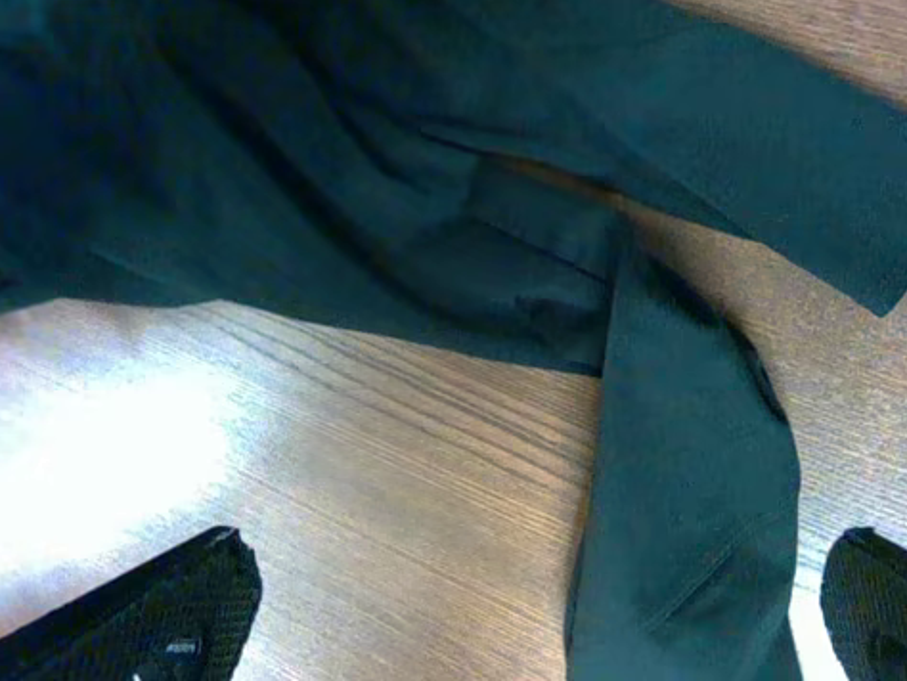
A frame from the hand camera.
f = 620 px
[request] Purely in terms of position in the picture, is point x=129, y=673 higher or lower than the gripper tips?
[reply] lower
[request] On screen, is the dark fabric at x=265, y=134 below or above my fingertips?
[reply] above
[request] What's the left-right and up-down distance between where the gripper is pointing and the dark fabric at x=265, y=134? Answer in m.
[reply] 0.148 meters left / 0.031 meters up
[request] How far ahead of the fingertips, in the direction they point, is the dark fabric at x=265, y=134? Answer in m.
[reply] 0.272 meters
